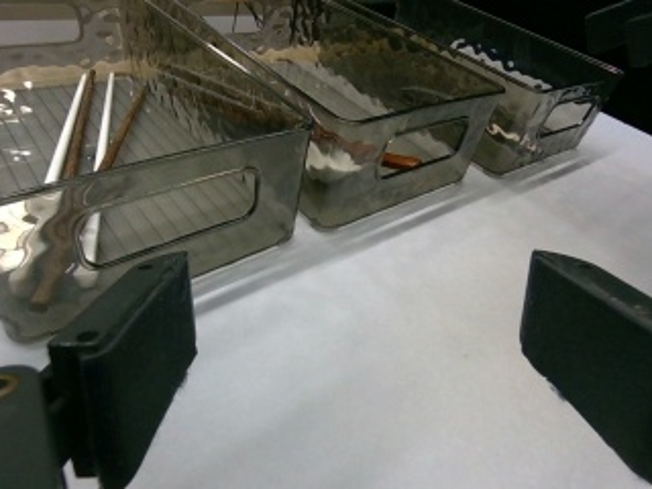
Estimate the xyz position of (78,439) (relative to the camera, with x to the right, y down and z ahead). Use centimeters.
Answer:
(-3.7, 2.9, 6.5)

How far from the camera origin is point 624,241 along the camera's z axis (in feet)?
1.09

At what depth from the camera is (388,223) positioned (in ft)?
0.98

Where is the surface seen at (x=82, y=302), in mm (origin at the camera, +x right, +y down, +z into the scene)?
(-106, 25, 191)

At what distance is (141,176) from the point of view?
17.1 centimetres

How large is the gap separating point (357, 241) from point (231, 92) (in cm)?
12.2

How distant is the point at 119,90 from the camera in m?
0.37

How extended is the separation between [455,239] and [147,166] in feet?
0.67

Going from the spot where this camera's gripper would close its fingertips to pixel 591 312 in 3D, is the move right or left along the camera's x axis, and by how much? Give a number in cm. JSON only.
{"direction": "right", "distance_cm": 3.7}

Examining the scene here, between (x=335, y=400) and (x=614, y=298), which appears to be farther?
(x=335, y=400)

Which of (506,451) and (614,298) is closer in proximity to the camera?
(614,298)

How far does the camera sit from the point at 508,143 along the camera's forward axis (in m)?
0.35

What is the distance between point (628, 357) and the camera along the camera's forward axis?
6.9 centimetres

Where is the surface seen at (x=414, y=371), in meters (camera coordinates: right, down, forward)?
(0.043, 0.061, 0.212)

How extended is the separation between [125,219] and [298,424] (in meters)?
0.15

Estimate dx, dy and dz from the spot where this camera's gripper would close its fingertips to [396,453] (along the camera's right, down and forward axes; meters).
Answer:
(0.020, 0.078, 0.067)

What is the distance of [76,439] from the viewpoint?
6.5 centimetres

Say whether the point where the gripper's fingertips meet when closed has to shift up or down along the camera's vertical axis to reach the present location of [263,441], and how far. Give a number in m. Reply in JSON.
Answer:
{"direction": "down", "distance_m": 0.070}

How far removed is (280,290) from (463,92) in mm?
213

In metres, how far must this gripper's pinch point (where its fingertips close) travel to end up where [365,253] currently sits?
0.16

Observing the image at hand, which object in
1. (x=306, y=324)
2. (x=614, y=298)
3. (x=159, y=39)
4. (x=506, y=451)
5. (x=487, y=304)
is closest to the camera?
(x=614, y=298)

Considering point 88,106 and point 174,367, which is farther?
point 88,106

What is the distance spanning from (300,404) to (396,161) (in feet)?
0.62

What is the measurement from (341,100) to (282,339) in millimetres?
291

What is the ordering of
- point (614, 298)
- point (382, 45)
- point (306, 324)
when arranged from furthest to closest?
point (382, 45) > point (306, 324) > point (614, 298)

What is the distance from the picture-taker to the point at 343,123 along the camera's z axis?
0.741 ft

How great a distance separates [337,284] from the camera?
0.809 feet
